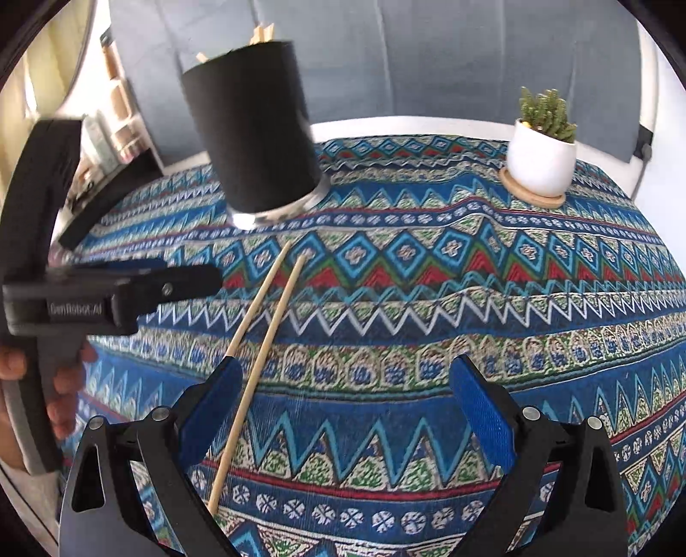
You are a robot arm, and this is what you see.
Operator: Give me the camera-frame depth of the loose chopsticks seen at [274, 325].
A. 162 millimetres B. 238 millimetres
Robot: A.
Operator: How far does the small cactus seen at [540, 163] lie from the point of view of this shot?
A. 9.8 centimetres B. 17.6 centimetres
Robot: B.
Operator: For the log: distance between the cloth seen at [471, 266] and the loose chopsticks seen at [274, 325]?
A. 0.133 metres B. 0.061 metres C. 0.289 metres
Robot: A.
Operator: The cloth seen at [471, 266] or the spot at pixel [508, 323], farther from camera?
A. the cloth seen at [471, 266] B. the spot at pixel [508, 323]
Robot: A.
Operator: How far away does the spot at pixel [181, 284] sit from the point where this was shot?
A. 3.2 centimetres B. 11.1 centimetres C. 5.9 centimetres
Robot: B.
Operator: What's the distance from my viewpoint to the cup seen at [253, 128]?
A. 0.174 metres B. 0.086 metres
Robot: A.
